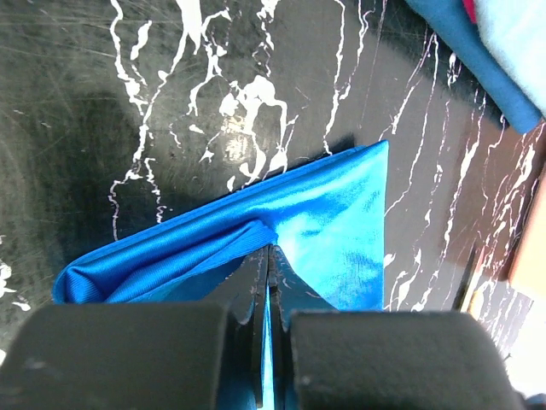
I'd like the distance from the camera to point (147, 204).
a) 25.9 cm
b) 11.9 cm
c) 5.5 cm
b
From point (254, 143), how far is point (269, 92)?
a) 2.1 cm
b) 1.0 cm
a
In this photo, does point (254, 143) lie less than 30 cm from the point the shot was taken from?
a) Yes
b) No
a
